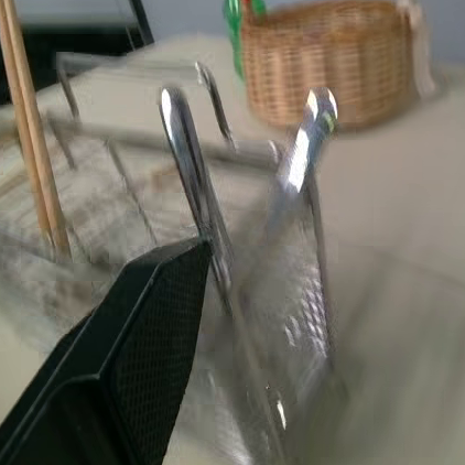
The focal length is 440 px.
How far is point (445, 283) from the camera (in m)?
0.311
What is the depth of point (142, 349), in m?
0.065
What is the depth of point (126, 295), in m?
0.068
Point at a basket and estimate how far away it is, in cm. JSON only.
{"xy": [348, 45], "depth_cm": 45.0}
